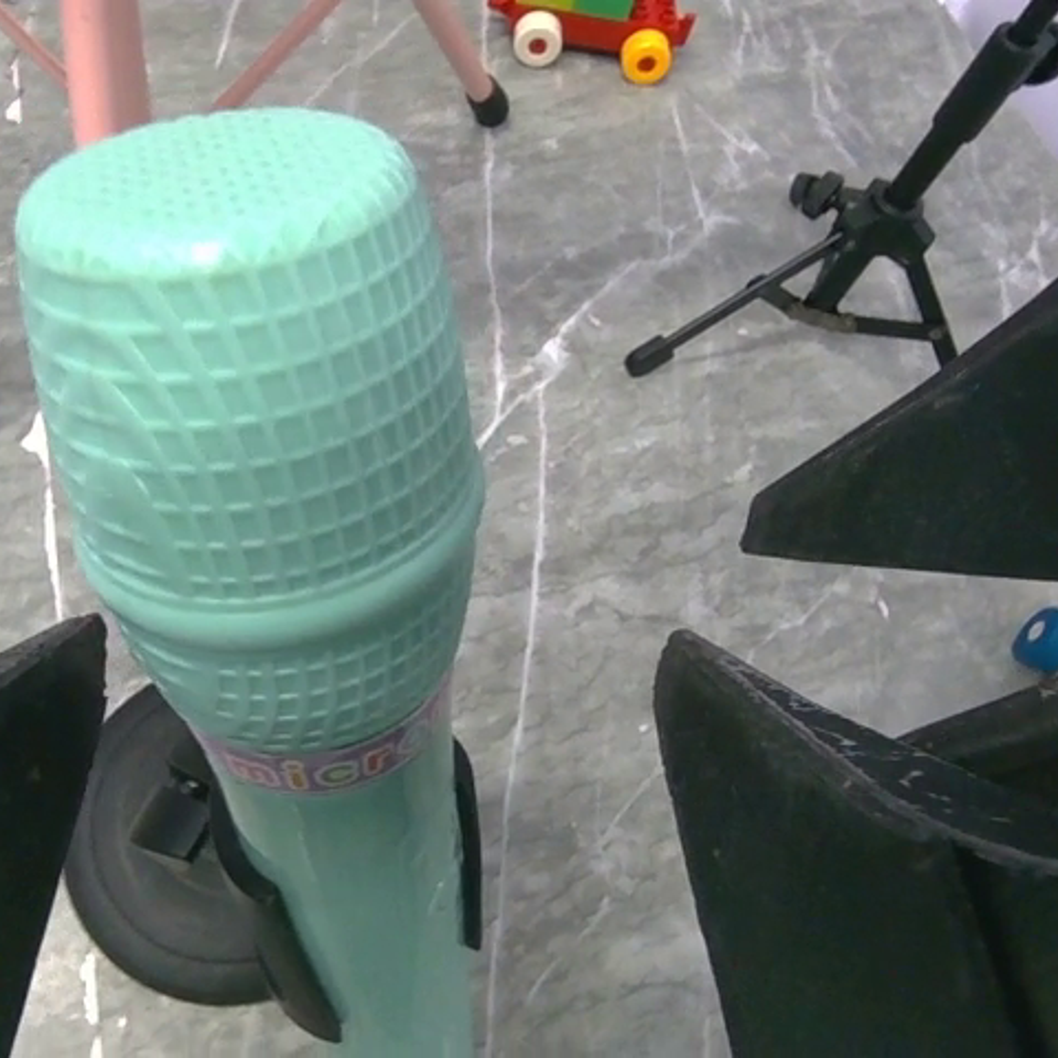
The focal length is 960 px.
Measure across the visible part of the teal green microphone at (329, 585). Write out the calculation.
True size ~ 3.7 cm
Edge pixels: (117, 623), (473, 560)
Apparent size = sqrt((473 - 117)**2 + (623 - 560)**2) = 362 px
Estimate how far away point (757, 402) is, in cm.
45.6
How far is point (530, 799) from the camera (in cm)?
35.2
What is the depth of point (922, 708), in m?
0.393
